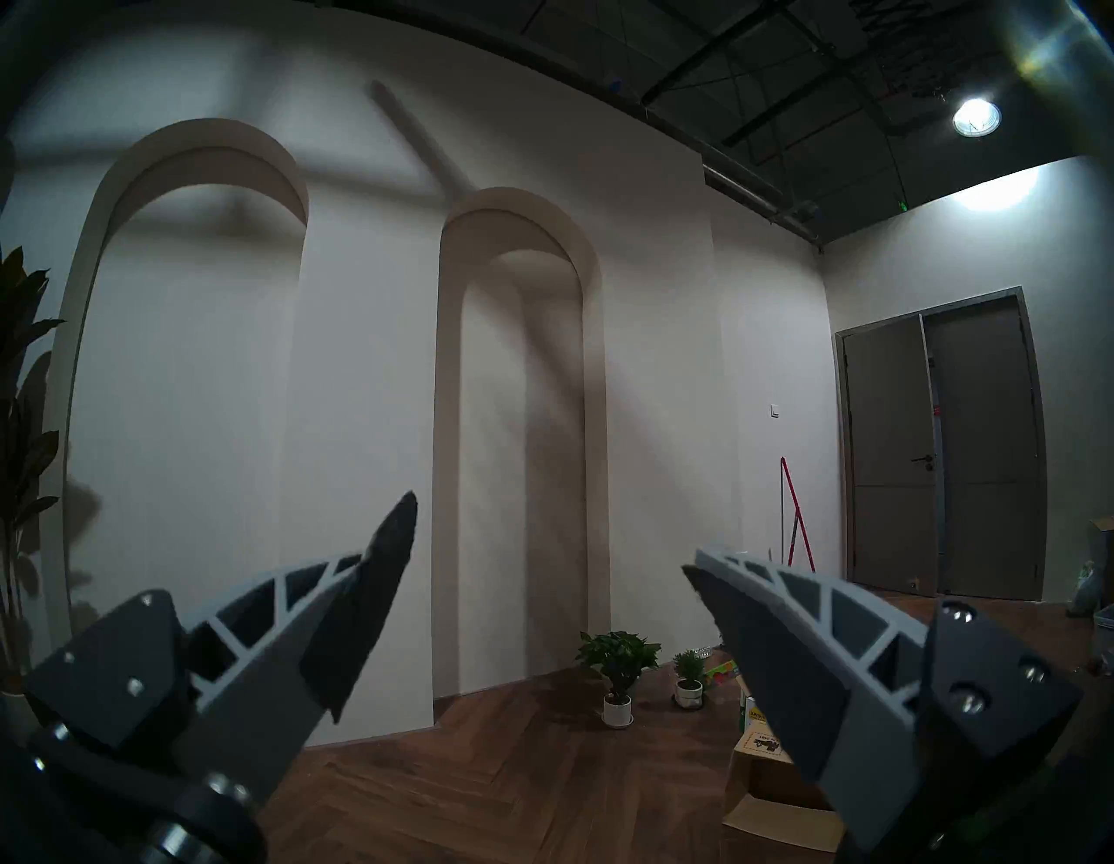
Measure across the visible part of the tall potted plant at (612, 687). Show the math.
Actual size ~ 33.9 cm
Edges: (606, 723), (622, 631)
Size in the image = sqrt((622 - 606)**2 + (723 - 631)**2) = 93 px
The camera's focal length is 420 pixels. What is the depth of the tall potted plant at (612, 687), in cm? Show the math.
Depth = focal length * actual size / size in the image = 420 * 33.9 / 93 = 153.1 cm
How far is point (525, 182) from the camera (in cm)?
187.8
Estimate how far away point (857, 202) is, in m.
4.371
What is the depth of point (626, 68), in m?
3.468
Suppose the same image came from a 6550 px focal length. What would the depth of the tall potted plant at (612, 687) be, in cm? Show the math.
Depth = focal length * actual size / size in the image = 6550 * 33.9 / 93 = 2387.6 cm
